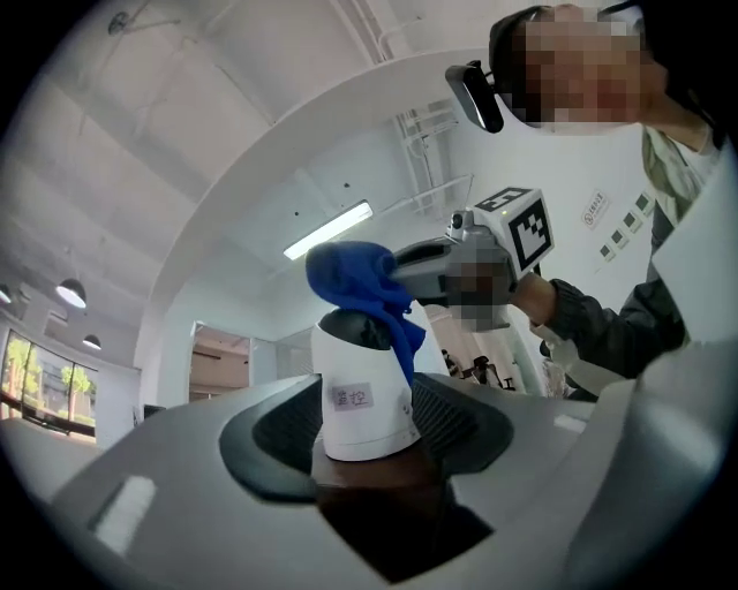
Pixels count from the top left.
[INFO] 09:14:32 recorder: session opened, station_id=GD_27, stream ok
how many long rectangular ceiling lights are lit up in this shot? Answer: There is one long rectangular ceiling light lit up.
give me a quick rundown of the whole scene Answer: A rounded white object with a dark top and a handwritten label stands in the middle, with a blue cloth draped against it. A person in a dark cap is on the right, with an arm reaching in and a cube printed with black-and-white markers near the hand. Behind them is a bright white room with a window on the left.
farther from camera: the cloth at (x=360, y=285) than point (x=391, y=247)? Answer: No.
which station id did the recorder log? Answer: The recorder logged station id GD_27.
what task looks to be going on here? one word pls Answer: Wiping
